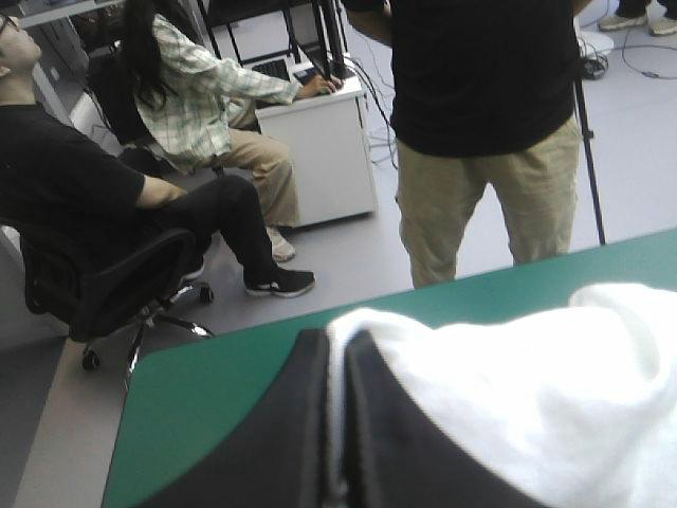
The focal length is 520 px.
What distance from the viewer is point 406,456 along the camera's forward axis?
0.07m

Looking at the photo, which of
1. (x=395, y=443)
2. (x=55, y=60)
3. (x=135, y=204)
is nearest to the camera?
(x=395, y=443)

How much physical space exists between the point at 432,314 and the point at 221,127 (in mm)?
1556

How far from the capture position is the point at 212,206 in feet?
5.71

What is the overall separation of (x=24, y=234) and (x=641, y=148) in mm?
2422

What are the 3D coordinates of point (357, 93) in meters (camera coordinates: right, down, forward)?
(0.088, -0.530, 2.062)

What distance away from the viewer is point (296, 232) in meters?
2.40

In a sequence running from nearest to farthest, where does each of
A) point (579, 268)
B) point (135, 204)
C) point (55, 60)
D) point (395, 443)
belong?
point (395, 443) < point (579, 268) < point (135, 204) < point (55, 60)

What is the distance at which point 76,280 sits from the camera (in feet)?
5.40

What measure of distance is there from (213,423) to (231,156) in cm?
150.3

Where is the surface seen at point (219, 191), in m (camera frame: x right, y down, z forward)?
(-0.388, -0.125, 1.763)

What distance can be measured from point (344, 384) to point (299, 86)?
2.07m

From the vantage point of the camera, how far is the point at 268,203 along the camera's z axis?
7.148ft

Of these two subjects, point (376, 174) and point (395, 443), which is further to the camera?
point (376, 174)

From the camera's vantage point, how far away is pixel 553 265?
0.80 meters

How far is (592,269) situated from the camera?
0.78 meters

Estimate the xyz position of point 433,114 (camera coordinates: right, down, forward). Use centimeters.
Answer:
(19.6, -22.6, 104.5)

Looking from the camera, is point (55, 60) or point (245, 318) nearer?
point (245, 318)

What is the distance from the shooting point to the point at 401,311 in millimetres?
787

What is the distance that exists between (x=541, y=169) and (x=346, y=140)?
117.7 cm

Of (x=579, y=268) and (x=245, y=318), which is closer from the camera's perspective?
(x=579, y=268)

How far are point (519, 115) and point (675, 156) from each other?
1.63 metres

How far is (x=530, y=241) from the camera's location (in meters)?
1.26
